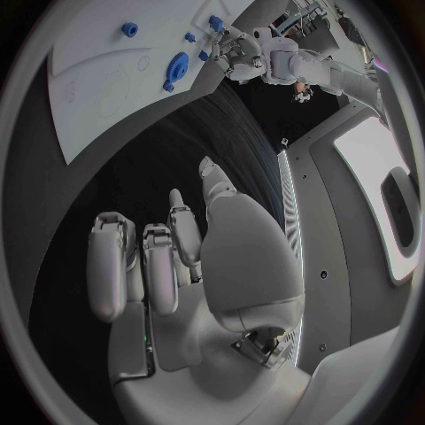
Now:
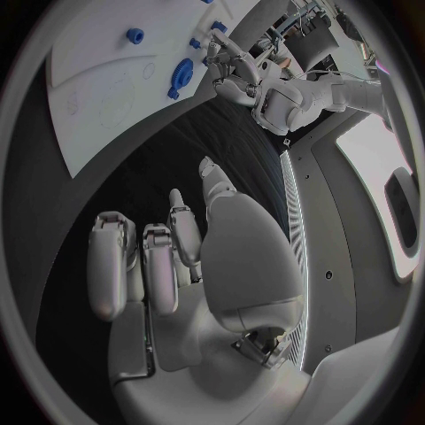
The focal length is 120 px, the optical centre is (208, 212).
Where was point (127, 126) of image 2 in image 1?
[122, 116]
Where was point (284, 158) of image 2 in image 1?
[282, 158]
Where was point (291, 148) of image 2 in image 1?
[289, 147]
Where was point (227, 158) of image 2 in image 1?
[224, 155]
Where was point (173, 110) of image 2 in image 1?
[169, 103]
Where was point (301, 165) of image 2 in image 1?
[298, 165]
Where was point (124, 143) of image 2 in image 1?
[119, 134]
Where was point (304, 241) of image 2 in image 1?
[299, 241]
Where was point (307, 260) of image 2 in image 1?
[302, 260]
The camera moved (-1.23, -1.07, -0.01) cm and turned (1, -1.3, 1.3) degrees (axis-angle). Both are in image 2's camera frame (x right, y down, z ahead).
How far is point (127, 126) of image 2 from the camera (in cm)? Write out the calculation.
Same point in image 1: (122, 116)
Lens distortion: too large to triangulate
Depth ≈ 16.8 cm
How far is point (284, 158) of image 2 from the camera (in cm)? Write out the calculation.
Same point in image 1: (282, 158)
Lens distortion: too large to triangulate
Depth ≈ 247.6 cm
